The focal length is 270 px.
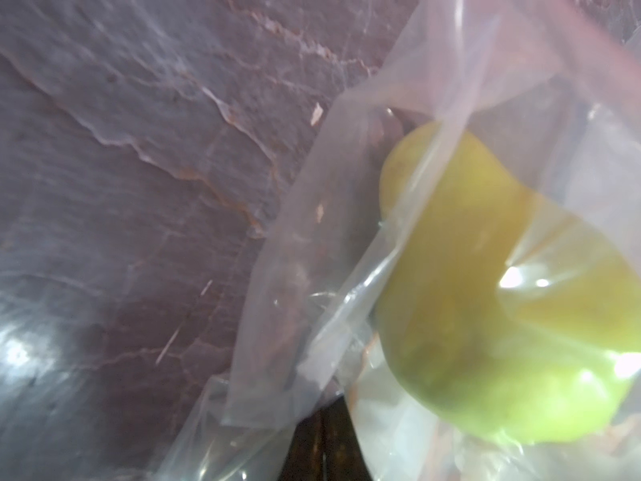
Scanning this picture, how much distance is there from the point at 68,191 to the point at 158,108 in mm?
27

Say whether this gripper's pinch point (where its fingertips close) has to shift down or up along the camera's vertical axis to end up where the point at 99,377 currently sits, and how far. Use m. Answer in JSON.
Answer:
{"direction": "up", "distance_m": 0.018}

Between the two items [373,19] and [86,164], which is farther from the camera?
[373,19]

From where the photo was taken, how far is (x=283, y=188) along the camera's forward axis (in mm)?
84

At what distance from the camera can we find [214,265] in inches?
3.08

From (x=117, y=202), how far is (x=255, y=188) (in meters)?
0.034

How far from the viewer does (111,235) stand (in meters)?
0.066

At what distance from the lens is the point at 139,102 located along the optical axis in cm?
6.5

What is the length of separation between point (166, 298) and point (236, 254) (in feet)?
0.069

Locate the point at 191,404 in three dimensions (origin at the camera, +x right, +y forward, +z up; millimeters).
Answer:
(-38, 81, -46)

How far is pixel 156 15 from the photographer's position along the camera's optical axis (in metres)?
0.063

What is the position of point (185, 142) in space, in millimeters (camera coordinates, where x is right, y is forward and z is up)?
(-35, 70, 24)

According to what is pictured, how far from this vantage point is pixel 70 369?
0.216 ft

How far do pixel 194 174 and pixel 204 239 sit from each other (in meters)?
0.017

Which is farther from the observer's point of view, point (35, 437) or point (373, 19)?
point (373, 19)

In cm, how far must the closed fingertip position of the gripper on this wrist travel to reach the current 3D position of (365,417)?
1.7

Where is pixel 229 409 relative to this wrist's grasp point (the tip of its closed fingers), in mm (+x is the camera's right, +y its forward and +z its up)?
(-30, -11, 1)

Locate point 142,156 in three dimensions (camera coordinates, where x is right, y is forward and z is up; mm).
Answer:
(-43, 66, 19)

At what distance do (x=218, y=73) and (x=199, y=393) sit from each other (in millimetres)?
85

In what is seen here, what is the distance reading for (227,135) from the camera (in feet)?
0.244

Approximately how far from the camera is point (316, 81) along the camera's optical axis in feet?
0.274

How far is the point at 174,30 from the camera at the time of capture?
0.214 feet

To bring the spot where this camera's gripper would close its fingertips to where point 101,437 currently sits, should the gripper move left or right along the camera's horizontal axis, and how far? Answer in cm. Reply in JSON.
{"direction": "left", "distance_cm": 5.9}

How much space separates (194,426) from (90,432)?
25mm
